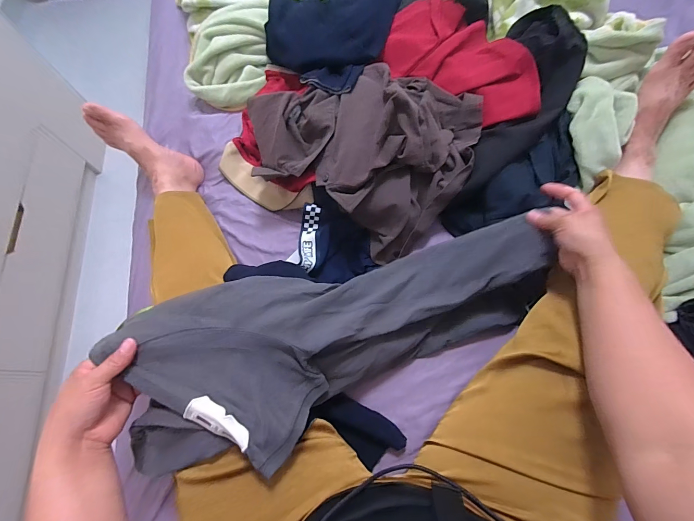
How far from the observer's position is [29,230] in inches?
36.80

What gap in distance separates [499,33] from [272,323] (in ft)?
2.187

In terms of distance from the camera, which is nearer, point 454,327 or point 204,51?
point 454,327

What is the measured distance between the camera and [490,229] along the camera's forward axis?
0.492 meters

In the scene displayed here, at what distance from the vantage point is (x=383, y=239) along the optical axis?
1.790 feet

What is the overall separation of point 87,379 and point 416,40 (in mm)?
731

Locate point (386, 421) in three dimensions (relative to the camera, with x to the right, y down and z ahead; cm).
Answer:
(6.0, 24.0, 47.4)

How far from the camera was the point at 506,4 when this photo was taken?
58.3 centimetres

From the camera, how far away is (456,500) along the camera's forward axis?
324 mm

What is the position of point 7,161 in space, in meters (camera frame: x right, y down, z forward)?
(-0.947, -0.276, 0.884)

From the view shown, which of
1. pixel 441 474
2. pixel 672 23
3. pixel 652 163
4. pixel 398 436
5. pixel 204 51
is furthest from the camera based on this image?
pixel 672 23

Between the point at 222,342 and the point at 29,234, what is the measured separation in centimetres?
96.9

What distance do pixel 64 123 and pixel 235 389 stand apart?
123.7 centimetres

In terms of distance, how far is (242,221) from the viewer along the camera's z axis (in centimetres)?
59.5

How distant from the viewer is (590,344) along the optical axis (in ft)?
1.192

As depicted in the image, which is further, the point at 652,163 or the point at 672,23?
the point at 672,23

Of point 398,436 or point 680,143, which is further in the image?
point 680,143

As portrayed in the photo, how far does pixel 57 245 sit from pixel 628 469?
141.5 cm

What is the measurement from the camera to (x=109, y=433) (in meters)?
0.340

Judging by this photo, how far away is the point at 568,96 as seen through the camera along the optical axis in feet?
1.770

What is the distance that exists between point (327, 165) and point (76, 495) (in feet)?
1.586

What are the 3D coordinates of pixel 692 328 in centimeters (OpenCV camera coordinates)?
(50.2, 9.9, 46.1)

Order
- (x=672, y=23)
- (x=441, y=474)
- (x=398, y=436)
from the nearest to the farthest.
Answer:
(x=441, y=474) → (x=398, y=436) → (x=672, y=23)
